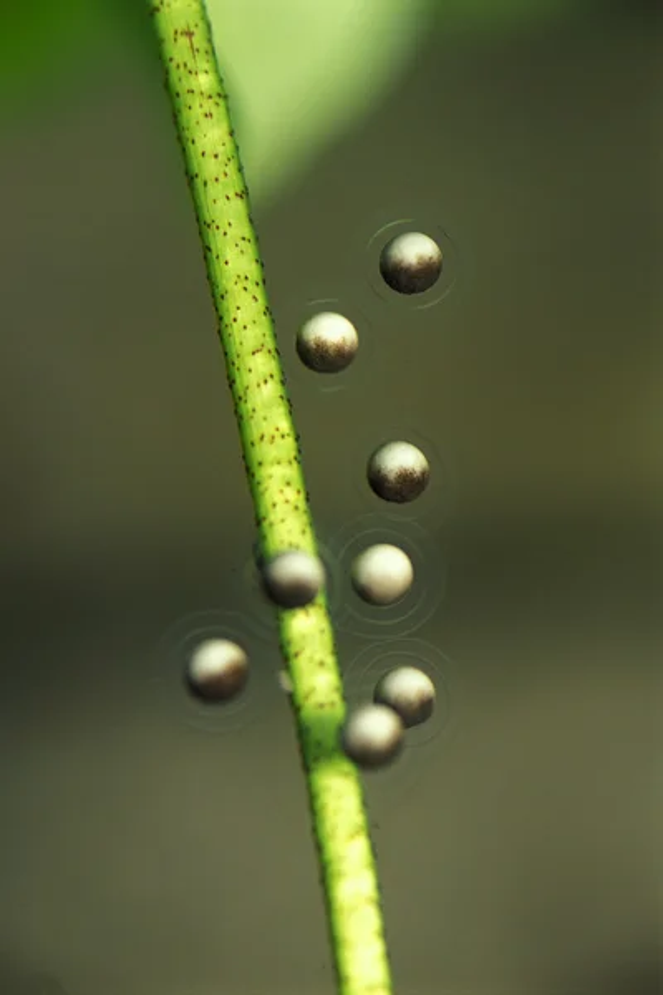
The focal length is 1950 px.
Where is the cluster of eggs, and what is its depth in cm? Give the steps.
Location: (370, 566)
Edge pixels: (345, 750), (395, 237)
Size in pixels = sqrt((395 - 345)^2 + (750 - 237)^2) = 515 px
Actual size: about 1.5 cm
Distance = focal length * actual size / size in pixels = 1950 * 1.5 / 515 = 5.7 cm
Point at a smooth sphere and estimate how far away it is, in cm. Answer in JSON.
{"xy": [372, 737], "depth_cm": 5.1}
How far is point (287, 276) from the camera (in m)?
0.07
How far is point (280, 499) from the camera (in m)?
0.05
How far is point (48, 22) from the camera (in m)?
0.06
